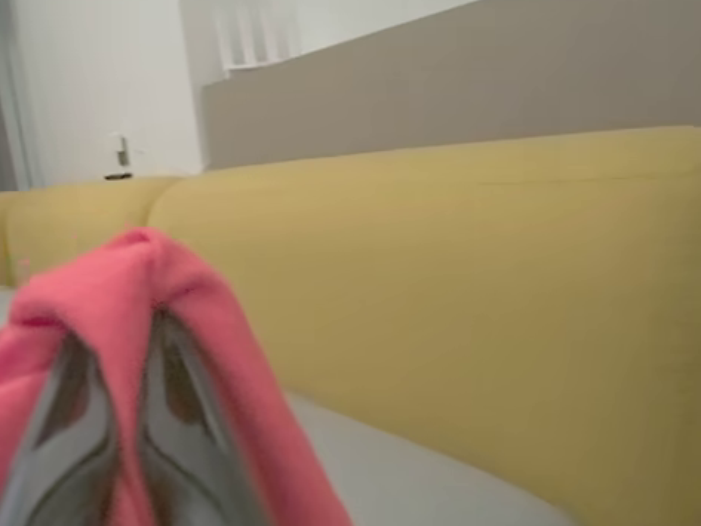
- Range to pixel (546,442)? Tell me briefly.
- Pixel (546,442) appears at a camera distance of 85cm.
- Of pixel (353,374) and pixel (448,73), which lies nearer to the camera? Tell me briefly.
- Depth-wise, of pixel (353,374) and pixel (448,73), the nearer is pixel (353,374).
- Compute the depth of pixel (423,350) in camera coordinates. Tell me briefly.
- The range from the camera to pixel (423,350) is 96cm.
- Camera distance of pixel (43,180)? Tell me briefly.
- The camera sees pixel (43,180) at a depth of 297cm.
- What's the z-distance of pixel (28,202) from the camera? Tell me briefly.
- In camera coordinates, pixel (28,202) has a depth of 232cm.
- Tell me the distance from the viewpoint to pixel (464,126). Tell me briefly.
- Pixel (464,126) is at a depth of 127cm.
